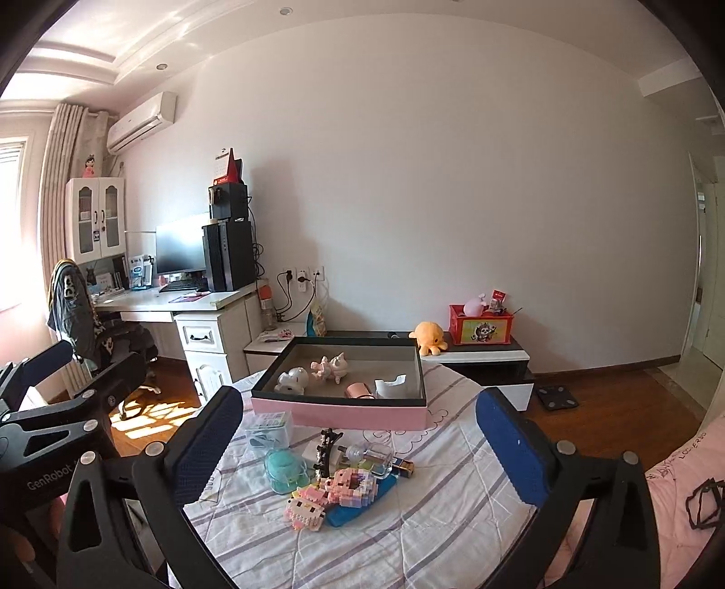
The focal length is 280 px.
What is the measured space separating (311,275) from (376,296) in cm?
39.5

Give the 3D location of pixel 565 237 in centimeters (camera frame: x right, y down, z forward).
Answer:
(128.3, -45.1, 133.2)

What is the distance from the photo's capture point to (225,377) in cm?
127.1

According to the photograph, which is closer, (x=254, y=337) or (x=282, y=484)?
(x=282, y=484)

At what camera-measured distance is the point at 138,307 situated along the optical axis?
49.16 inches

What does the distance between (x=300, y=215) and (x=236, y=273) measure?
0.496 metres

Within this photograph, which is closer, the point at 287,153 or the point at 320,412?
the point at 320,412

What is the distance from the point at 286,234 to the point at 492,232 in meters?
1.196

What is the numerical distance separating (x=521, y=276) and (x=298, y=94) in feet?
5.794

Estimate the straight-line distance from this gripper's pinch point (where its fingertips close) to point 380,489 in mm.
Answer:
238

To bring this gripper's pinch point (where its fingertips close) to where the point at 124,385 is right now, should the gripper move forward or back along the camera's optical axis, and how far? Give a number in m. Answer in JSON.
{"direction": "back", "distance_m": 0.032}

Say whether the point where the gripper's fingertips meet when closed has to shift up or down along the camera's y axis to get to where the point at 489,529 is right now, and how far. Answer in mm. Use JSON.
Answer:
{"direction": "down", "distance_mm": 200}

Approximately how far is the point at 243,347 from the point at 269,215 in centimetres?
78.6

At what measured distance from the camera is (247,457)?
0.339 meters

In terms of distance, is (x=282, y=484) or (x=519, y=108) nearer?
(x=282, y=484)

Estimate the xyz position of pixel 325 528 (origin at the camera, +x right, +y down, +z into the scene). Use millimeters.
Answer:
(-35, 237, 235)

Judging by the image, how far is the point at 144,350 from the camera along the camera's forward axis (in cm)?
144.5

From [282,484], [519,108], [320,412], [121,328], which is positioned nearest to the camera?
[282,484]

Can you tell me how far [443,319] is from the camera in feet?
5.201

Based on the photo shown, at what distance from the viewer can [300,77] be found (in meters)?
1.288

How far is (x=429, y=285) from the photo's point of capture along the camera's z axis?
154.5 centimetres

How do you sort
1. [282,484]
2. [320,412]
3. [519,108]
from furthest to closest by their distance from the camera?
[519,108] → [320,412] → [282,484]

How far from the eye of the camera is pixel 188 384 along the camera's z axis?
1757 millimetres

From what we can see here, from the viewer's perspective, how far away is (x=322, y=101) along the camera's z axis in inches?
52.29

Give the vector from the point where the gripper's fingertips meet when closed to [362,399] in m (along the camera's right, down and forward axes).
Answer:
(0.007, 0.094, 0.267)

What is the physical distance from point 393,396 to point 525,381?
45.41 inches

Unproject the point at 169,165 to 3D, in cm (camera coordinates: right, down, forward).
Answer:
(-142.5, -110.3, 154.8)
